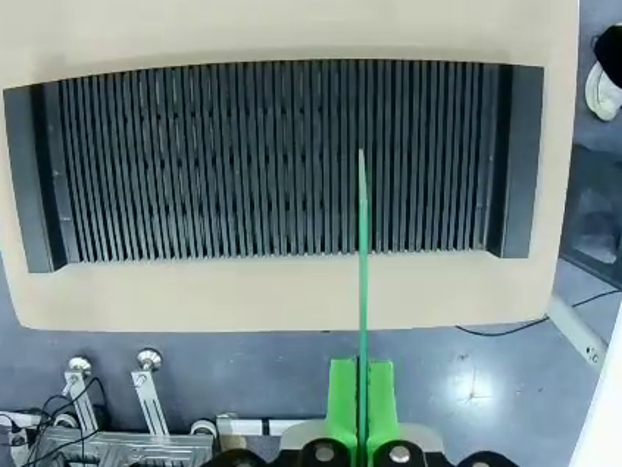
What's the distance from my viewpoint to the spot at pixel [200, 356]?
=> 157.1 centimetres
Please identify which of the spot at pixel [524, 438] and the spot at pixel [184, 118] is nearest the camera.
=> The spot at pixel [184, 118]
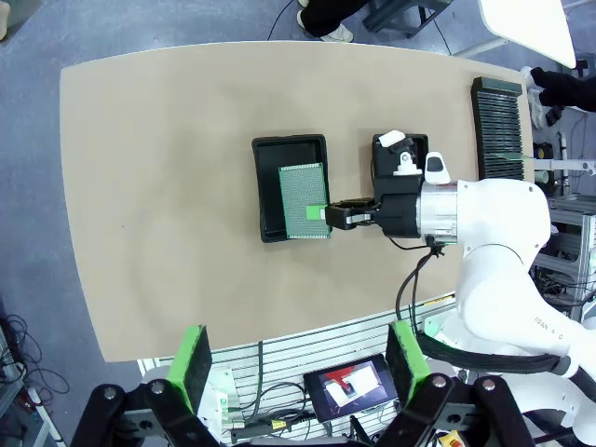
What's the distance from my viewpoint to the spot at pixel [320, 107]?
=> 63.0 centimetres
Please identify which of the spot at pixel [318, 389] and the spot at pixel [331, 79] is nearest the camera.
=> The spot at pixel [331, 79]
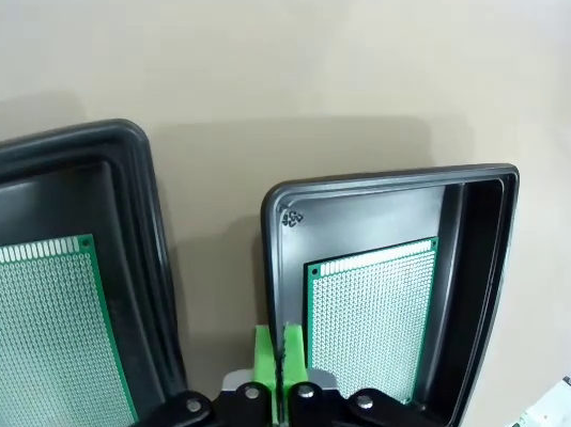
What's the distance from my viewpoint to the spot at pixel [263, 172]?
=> 16.1 centimetres
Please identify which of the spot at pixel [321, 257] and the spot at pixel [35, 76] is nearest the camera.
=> The spot at pixel [35, 76]
